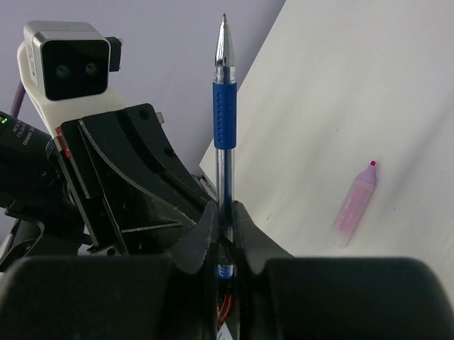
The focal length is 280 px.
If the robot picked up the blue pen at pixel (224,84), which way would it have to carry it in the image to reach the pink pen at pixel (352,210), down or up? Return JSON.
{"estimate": "down"}
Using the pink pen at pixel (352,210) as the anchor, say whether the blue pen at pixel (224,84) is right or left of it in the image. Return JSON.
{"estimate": "left"}
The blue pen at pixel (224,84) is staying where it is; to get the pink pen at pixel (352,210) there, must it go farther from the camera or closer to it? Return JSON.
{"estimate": "closer"}
